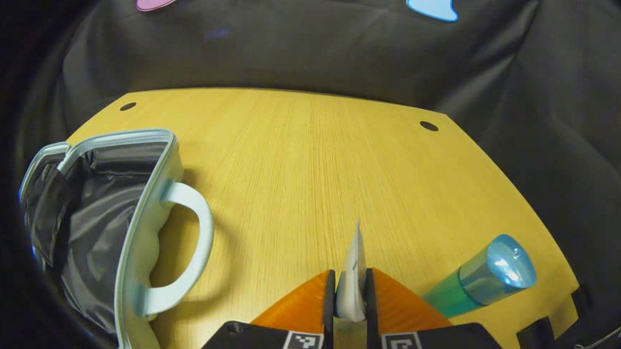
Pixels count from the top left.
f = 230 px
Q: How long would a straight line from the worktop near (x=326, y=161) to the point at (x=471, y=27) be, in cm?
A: 65.2 cm
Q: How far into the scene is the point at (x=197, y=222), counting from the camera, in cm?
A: 23.8 cm
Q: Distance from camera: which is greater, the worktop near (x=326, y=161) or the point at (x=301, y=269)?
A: the worktop near (x=326, y=161)
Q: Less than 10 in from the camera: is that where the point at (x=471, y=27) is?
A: no
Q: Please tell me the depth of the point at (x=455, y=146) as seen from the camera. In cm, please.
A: 46.8 cm
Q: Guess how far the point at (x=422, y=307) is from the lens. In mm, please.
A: 80 mm
